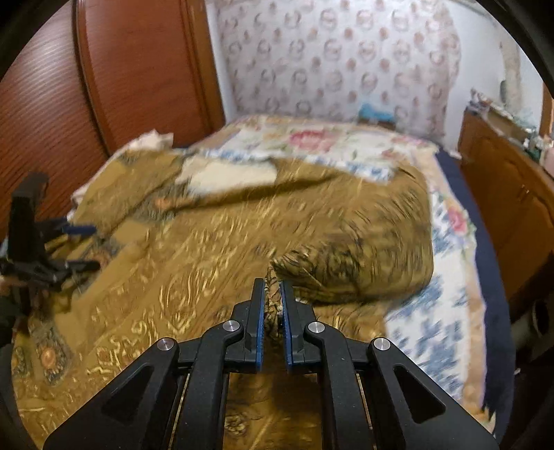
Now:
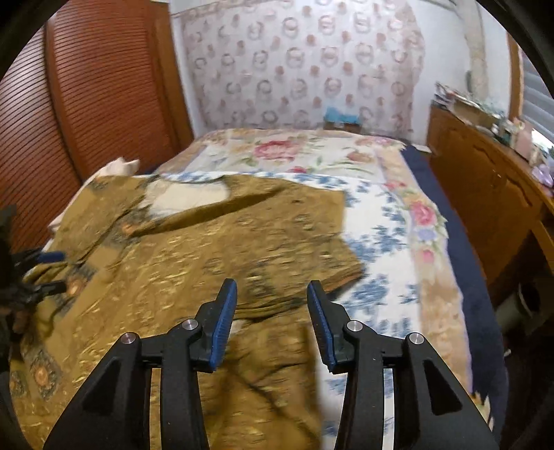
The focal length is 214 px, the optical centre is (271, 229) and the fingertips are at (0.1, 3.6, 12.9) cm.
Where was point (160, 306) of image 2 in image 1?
[199, 292]
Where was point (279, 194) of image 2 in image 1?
[333, 181]
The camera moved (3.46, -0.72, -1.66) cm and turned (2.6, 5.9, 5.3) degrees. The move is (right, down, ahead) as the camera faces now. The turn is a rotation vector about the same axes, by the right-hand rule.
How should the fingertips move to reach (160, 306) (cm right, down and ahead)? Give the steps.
Match in image 1: (199, 292)
Lens distortion: too large to triangulate
Estimated depth ≈ 18.2 cm
Right of the camera ≈ -11.0 cm
Down from the camera ≈ 7.7 cm
From the fingertips = (right, down, depth) - fingertips = (-11.0, 7.7, 18.2) - (0.1, 3.6, 12.9) = (-11.1, 4.1, 5.3) cm
Would closing now pinch that exact spot? no
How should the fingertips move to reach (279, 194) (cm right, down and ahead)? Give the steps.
Match in image 1: (333, 181)
Lens distortion: too large to triangulate
Estimated depth ≈ 29.3 cm
Right of the camera = (x - centre x) × depth / focal length = (279 - 271) × 29.3 / 214 = 1.1 cm
Down from the camera = (y - centre y) × depth / focal length = (194 - 229) × 29.3 / 214 = -4.8 cm
From the fingertips = (right, down, depth) - fingertips = (1.1, -4.8, 29.3) - (0.1, 3.6, 12.9) = (1.0, -8.4, 16.4) cm
Would closing now pinch that exact spot? no
